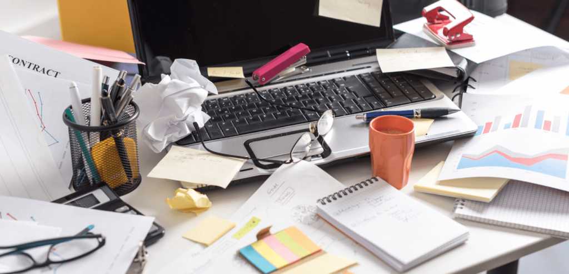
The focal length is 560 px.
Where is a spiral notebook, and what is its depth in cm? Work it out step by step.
Location: (390, 223)
Edge pixels: (318, 199), (457, 245)
Size in pixels = sqrt((457 - 318)^2 + (245 - 199)^2) = 146 px
True size: about 15.2 cm
Depth = focal length * true size / size in pixels = 560 * 15.2 / 146 = 58.3 cm
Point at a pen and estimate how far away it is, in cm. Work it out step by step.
Location: (410, 113)
Edge pixels: (355, 115), (459, 110)
Size in pixels = sqrt((459 - 355)^2 + (115 - 110)^2) = 104 px
True size: about 13.2 cm
Depth = focal length * true size / size in pixels = 560 * 13.2 / 104 = 71.1 cm
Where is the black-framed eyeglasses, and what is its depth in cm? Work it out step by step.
Location: (302, 140)
Edge pixels: (201, 142), (331, 129)
Size in pixels = sqrt((331 - 201)^2 + (142 - 129)^2) = 131 px
True size: about 16.0 cm
Depth = focal length * true size / size in pixels = 560 * 16.0 / 131 = 68.4 cm
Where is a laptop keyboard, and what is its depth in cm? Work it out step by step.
Location: (311, 98)
Edge pixels: (176, 142), (423, 85)
Size in pixels = sqrt((423 - 176)^2 + (142 - 85)^2) = 253 px
True size: about 34.9 cm
Depth = focal length * true size / size in pixels = 560 * 34.9 / 253 = 77.2 cm
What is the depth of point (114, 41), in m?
0.91
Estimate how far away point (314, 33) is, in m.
0.87
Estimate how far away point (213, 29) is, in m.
0.82
